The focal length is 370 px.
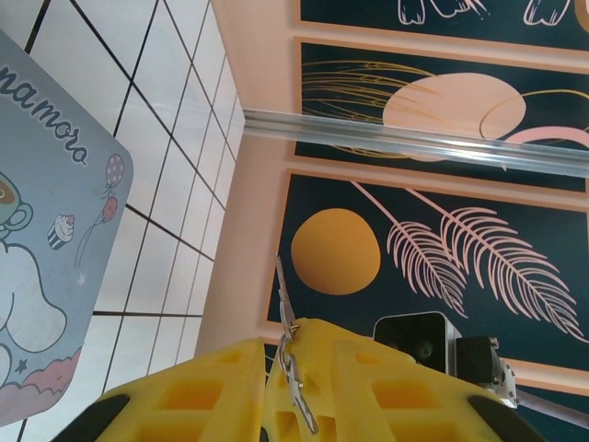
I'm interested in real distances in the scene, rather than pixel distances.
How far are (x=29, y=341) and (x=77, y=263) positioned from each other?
0.037 metres

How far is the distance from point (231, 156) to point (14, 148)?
57.1cm

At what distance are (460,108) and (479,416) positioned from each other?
709 millimetres

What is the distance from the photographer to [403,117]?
2.366ft

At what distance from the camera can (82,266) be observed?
169mm

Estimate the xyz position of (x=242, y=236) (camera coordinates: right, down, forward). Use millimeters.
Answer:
(-102, 27, 740)

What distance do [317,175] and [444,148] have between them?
0.275m

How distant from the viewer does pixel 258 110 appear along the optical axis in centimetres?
78.1

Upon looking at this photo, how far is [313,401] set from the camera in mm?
104

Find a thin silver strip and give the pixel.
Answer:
(283, 295)

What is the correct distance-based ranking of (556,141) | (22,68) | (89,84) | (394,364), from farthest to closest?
(556,141) > (89,84) > (22,68) > (394,364)

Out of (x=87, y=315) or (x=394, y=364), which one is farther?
(x=87, y=315)

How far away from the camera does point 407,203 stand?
75.4cm

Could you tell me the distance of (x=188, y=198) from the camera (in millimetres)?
499

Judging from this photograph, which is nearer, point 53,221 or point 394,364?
point 394,364

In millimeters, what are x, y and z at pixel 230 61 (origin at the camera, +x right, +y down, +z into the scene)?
(-104, -270, 604)

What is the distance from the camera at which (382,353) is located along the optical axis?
8.1cm

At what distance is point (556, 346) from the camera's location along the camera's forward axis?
668 millimetres
